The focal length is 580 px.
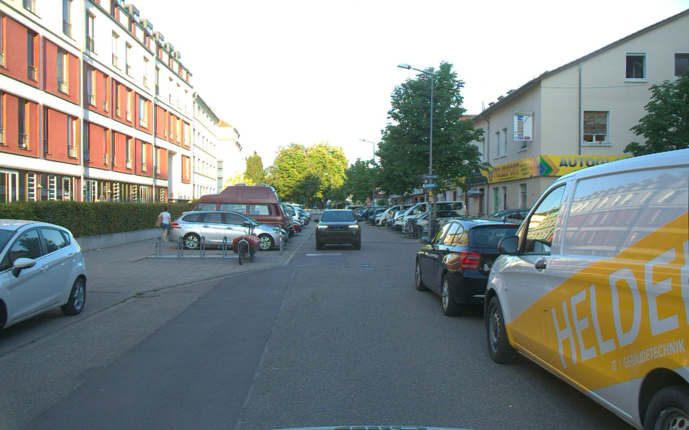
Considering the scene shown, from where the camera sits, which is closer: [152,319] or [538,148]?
[152,319]

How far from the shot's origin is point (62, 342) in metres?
7.48

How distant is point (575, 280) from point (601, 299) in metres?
0.41

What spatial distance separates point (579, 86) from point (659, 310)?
29.6m

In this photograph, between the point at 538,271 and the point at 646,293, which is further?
the point at 538,271

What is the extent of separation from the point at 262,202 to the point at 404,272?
11.9 metres

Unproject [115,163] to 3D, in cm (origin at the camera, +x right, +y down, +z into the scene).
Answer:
(-1701, -330, 4193)

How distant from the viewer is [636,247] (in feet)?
11.4

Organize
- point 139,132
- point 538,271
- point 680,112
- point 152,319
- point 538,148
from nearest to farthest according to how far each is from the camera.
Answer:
point 538,271 → point 152,319 → point 680,112 → point 538,148 → point 139,132

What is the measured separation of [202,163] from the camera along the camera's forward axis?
237 ft

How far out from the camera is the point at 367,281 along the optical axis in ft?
41.4

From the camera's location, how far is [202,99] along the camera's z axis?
226 feet

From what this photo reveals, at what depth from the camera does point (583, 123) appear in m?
30.2

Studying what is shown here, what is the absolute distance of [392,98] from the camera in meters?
34.3

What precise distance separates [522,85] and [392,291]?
22861 millimetres

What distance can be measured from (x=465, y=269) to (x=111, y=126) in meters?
38.2

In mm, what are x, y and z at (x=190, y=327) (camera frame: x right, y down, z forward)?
(-2188, 1520, 7959)

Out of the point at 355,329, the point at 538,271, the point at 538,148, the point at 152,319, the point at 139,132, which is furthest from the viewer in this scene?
the point at 139,132

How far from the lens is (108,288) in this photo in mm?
12151

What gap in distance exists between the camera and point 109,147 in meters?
40.5

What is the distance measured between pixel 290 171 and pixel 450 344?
72.5 meters

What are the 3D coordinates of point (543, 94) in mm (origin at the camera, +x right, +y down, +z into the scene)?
(10030, -5781, 30042)

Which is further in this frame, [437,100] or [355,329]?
[437,100]
